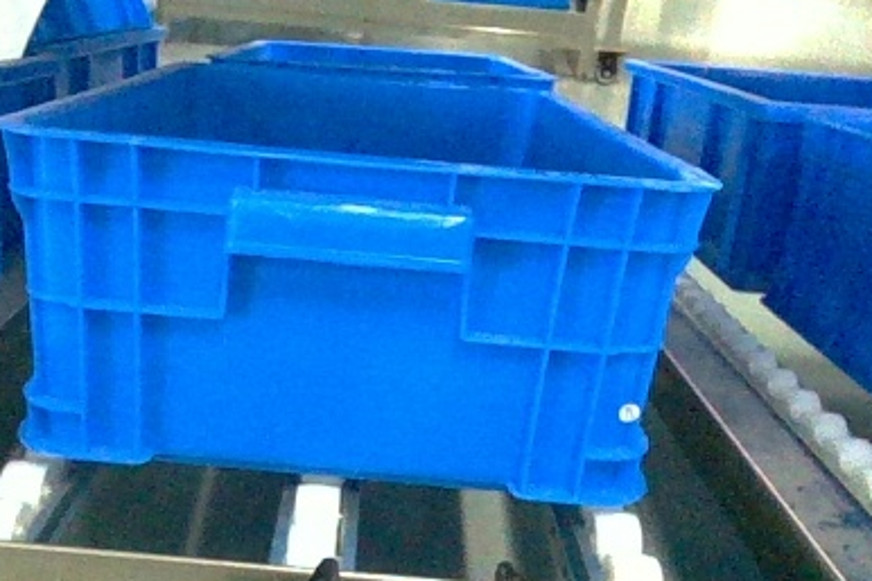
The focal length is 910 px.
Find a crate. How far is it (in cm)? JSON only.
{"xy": [346, 295], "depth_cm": 39.8}
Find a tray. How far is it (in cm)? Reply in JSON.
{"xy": [342, 358], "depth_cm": 41.1}
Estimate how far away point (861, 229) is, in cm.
64.9
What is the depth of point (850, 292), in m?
0.666
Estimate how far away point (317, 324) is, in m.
0.405
